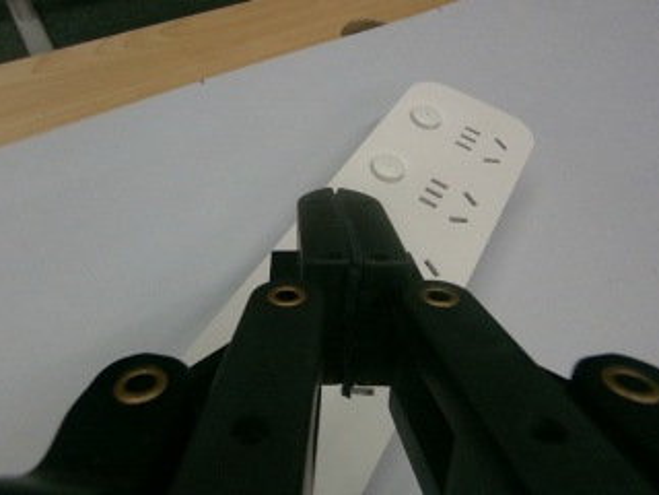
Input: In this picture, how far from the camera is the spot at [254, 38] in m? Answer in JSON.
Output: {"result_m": 0.317}
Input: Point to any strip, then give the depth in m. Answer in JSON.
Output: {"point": [452, 186], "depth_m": 0.197}
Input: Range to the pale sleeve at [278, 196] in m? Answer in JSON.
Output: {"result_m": null}
